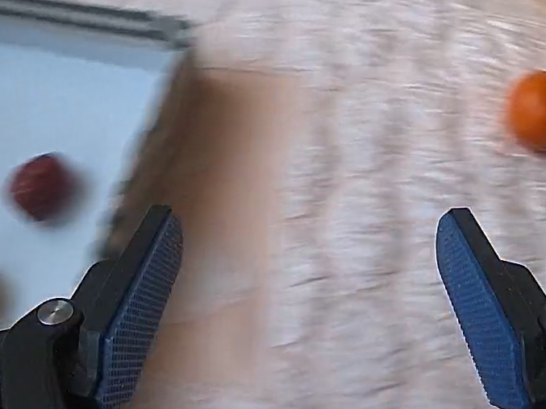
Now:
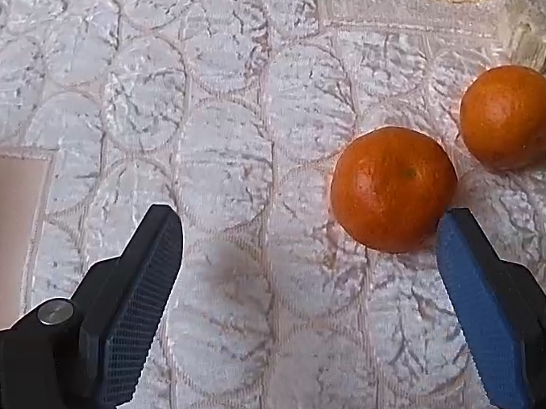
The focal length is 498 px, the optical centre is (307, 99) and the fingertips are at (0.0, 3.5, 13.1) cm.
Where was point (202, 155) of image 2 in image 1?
[414, 84]
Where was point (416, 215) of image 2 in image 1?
out of view
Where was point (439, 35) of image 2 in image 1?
out of view
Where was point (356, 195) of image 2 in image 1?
[523, 106]
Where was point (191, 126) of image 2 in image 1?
[403, 64]
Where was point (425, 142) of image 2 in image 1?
out of view
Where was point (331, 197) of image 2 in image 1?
[504, 112]
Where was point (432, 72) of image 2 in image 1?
out of view
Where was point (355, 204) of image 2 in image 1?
[523, 112]
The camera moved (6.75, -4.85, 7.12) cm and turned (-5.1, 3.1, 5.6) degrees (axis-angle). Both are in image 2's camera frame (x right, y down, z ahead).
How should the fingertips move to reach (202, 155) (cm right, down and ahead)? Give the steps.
In image 1: (414, 84)
Lens distortion: small
Without the rotation = (414, 84) rotated by (5.1, -3.1, -5.6) degrees = (383, 31)
Parallax in x = 383 - 202 = 181 px
Pixels from centre = 383 - 307 = 76 px
Depth = (focal length × move right - pixels from centre × move ahead) / parallax = (498 × 6.75 - 76 × 7.12) / 181 = (3361.5 - 541.12) / 181 = 2820.38 / 181 = 15.6 cm
Right of the camera = (x - centre x) × depth / focal length = (202 - 307) × 15.6 / 498 = -3.3 cm
Down from the camera = (y - centre y) × depth / focal length = (155 - 99) × 15.6 / 498 = 1.8 cm
From the fingertips = (right, down, depth) - fingertips = (-3.3, 1.8, 15.6) - (0.0, 3.5, 13.1) = (-3.3, -1.7, 2.5) cm
Between the fingers? no
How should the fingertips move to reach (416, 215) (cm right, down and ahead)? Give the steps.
In image 1: out of view, so can't triangulate
Depth ≈ 12.2 cm
Right of the camera ≈ 2.8 cm
Down from the camera ≈ 3.0 cm
From the fingertips = (right, down, depth) - fingertips = (2.8, 3.0, 12.2) - (0.0, 3.5, 13.1) = (2.8, -0.5, -0.9) cm
Between the fingers? maybe
